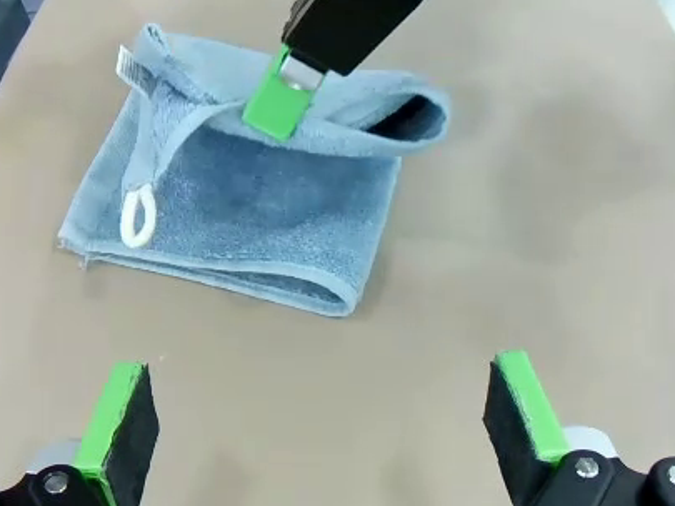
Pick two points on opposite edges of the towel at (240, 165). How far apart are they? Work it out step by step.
Real span ~ 18.1 cm
Edges: (109, 135), (391, 200)
Span in pixels = sqrt((391 - 109)**2 + (200 - 135)**2) = 289 px
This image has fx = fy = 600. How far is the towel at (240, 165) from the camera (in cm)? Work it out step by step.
Depth = focal length * real span / span in pixels = 600 * 18.1 / 289 = 37.6 cm
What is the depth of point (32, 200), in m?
0.334
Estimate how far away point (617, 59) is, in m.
0.483
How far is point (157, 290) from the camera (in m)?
0.309
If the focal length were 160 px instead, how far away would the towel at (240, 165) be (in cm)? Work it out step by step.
Depth = focal length * real span / span in pixels = 160 * 18.1 / 289 = 10.0 cm
